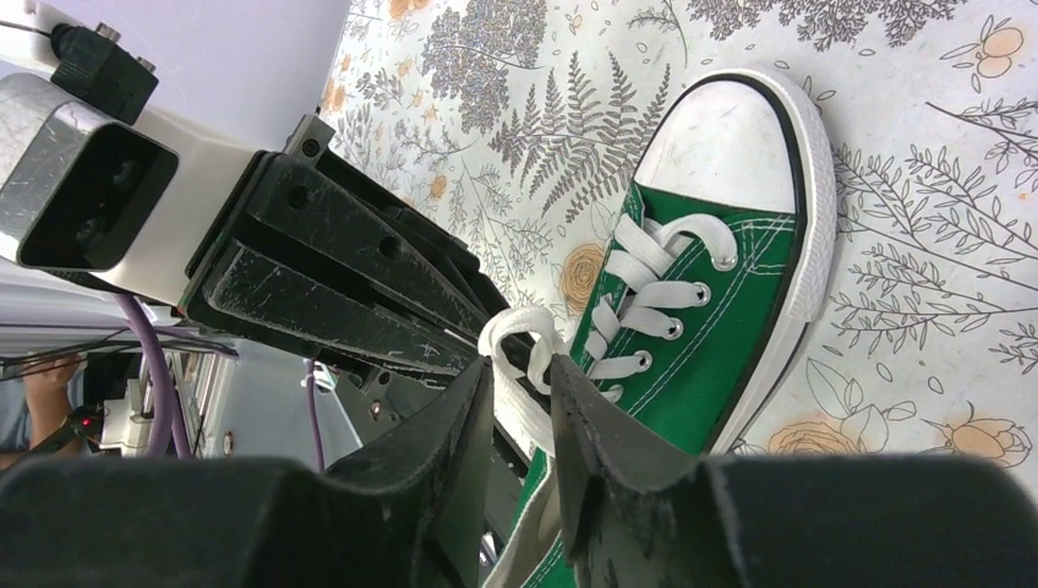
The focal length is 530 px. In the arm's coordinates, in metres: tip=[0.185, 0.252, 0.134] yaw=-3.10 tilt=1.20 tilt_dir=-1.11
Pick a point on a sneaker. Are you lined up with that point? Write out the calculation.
Sneaker: at (708, 294)
Going straight down, the gripper lands at: (694, 366)
Offset right in the picture ~ 0.009 m
Offset up in the picture ~ 0.028 m
Picture right, in the arm's axes = (cos(yaw), sin(yaw)) = (cos(-3.10), sin(-3.10)) = (-0.999, -0.042)
Picture up, in the arm's axes = (-sin(yaw), cos(yaw)) = (0.042, -0.999)
Move = offset right * picture right + offset up * picture up = 0.009 * (-0.999, -0.042) + 0.028 * (0.042, -0.999) = (-0.008, -0.028) m
New position = tip + move = (0.185, 0.252) + (-0.008, -0.028) = (0.177, 0.224) m
Distance to move = sqrt((-0.008)**2 + (-0.028)**2) = 0.029 m
Lined up (within 0.02 m)? 0.029 >= 0.02, so no
